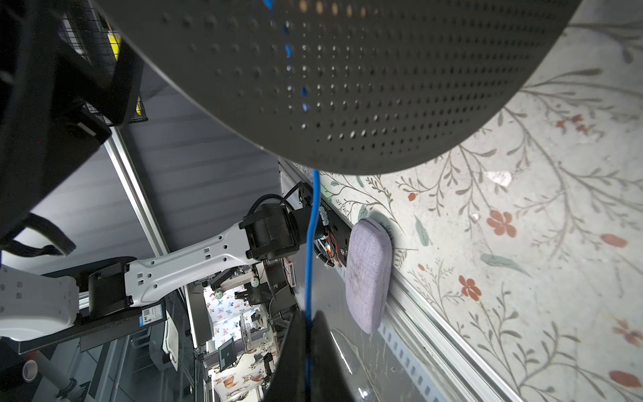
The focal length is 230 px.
Query: From the surface at (304, 210), how far is the surface at (401, 346)? A rough figure will do. Say it as you would aloud.
Result: Twenty-four centimetres
Query: Report the depth value at the surface at (108, 103). A rough figure will do. Say it as you would aloud.
Result: Twelve centimetres
Query: how far away is the surface at (519, 226) from the camera in this shot
A rough figure will do. Say it as you would aloud.
Result: Fifteen centimetres
Query: between the surface at (401, 346) and the surface at (238, 196) which is further from camera
Result: The surface at (238, 196)
Query: Verify: the surface at (304, 210) has smaller depth from the camera than the surface at (50, 265). (yes/no)
Result: Yes
